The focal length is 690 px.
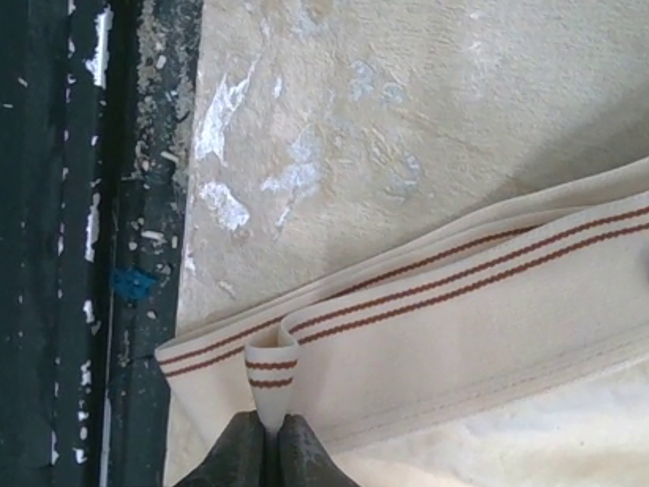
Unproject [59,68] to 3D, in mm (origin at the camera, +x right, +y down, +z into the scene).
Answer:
(-65, -43, 164)

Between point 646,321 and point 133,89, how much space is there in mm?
135

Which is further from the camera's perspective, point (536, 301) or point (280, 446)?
point (536, 301)

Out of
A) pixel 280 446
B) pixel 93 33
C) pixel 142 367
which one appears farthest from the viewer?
pixel 142 367

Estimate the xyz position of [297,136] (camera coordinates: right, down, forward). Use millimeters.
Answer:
(-7, -26, 168)

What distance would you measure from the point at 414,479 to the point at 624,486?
0.053 meters

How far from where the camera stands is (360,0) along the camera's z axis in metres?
0.158

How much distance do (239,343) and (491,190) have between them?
0.075 meters

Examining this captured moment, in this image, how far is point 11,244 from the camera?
178mm

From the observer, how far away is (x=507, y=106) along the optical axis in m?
0.162

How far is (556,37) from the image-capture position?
0.157 m

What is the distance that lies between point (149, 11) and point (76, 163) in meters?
0.042

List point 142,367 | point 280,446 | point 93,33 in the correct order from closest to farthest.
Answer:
point 280,446, point 93,33, point 142,367

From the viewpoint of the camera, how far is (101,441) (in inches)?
7.82

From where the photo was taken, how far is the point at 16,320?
0.607 ft

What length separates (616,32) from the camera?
0.156 meters

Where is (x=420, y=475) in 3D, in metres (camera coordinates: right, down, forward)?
(0.026, 0.062, 0.185)

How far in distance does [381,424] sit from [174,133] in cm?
9.2

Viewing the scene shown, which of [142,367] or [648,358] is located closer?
[648,358]

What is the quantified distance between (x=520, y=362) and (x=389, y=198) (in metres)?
0.052

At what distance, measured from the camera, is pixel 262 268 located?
17.9 cm

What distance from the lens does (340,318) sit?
6.85 inches

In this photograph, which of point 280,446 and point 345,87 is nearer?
point 280,446
